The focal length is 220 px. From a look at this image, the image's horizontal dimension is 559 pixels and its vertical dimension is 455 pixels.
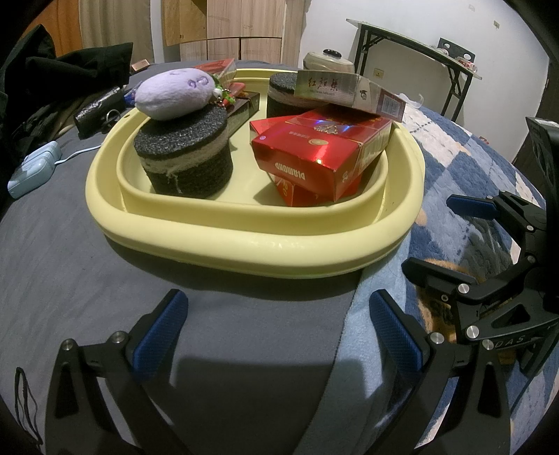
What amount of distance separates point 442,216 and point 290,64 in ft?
6.648

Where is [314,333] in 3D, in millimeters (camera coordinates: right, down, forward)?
(20, 54, 105)

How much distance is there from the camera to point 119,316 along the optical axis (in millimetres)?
98

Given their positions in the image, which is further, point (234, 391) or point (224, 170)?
point (224, 170)

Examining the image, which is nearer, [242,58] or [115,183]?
[115,183]

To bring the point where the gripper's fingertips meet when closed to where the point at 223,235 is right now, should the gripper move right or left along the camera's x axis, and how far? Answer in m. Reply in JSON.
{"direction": "left", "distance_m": 0.022}

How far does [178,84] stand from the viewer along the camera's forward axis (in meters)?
0.092

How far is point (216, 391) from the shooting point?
0.084 meters

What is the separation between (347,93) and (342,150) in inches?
1.39

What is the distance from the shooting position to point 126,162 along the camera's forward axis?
0.449 feet

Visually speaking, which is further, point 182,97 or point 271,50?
point 271,50

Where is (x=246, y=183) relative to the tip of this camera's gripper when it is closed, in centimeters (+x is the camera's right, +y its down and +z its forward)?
(-2.2, -6.9, 2.6)

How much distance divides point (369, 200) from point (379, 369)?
0.096 m

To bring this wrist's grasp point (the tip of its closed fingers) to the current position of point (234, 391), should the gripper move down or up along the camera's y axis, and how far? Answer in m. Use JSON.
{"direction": "down", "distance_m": 0.045}

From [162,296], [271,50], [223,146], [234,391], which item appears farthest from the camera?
[271,50]

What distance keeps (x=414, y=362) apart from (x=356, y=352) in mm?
41

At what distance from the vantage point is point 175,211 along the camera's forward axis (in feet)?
0.349

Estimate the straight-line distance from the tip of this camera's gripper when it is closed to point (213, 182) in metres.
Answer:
0.080

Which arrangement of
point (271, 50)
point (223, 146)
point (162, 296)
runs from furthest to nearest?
1. point (271, 50)
2. point (223, 146)
3. point (162, 296)

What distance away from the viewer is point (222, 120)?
0.388 ft

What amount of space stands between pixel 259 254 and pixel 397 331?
70 millimetres

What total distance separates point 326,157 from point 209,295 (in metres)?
0.096

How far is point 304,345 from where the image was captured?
101mm

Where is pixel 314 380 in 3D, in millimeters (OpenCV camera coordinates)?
(19, 76, 90)

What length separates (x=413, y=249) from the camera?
13.2 centimetres

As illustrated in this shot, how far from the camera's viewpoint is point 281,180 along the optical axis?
13.1cm

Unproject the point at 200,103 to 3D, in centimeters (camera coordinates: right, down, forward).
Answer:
(-4.7, -7.9, 11.3)
